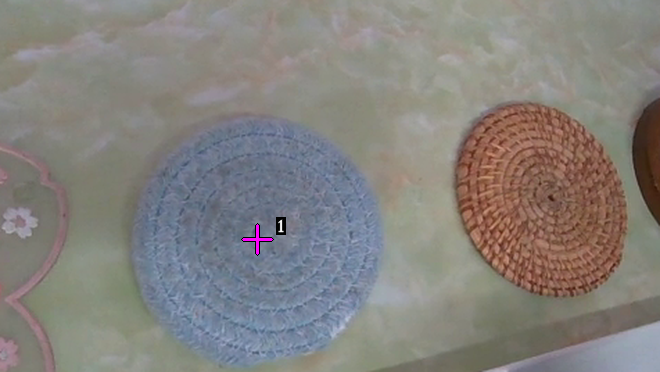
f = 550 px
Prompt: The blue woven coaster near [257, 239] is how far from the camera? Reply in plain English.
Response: Roughly 0.230 metres from the viewpoint.

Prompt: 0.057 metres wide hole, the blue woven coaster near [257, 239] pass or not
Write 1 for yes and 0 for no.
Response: 0

